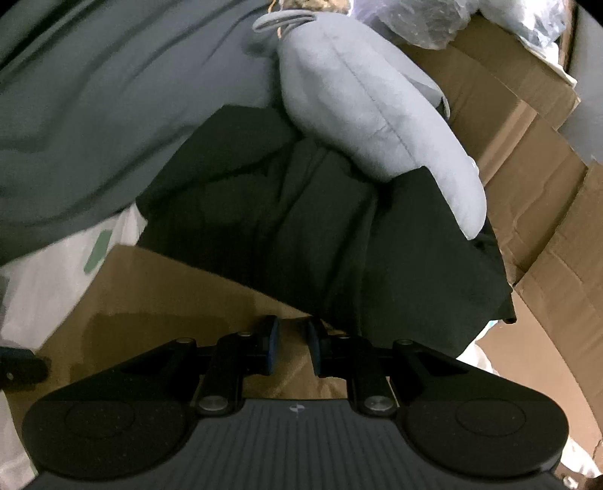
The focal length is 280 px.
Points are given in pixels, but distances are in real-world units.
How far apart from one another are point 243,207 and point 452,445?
0.179 meters

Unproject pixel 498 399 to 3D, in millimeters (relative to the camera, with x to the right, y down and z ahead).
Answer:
(50, 36, 52)

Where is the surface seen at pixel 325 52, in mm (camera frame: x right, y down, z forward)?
(16, -152, 164)

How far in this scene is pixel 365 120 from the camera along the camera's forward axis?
16.6 cm

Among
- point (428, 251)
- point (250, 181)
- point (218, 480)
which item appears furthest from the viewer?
point (250, 181)

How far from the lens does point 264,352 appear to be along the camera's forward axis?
87mm

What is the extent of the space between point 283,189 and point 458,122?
30.7 cm

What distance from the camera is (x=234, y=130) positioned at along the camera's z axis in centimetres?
21.2

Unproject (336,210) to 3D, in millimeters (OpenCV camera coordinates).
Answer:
(20, -30, 170)

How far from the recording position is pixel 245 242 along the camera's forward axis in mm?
182

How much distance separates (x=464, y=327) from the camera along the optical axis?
0.151 m

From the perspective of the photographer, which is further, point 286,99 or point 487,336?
point 487,336

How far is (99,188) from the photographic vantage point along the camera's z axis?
223 millimetres

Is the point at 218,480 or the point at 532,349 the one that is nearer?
the point at 218,480

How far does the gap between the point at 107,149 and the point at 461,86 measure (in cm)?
43.7

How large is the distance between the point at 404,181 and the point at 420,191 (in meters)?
0.012

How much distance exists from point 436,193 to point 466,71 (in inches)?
10.92

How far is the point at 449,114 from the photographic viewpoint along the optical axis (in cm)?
31.9

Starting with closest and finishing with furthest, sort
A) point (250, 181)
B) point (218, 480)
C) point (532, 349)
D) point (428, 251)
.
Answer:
point (218, 480)
point (428, 251)
point (250, 181)
point (532, 349)

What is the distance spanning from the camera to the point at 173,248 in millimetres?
189

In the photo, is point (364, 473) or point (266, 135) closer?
point (364, 473)

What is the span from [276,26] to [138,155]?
0.566 feet

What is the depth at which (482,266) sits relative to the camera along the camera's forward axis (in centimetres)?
15.5
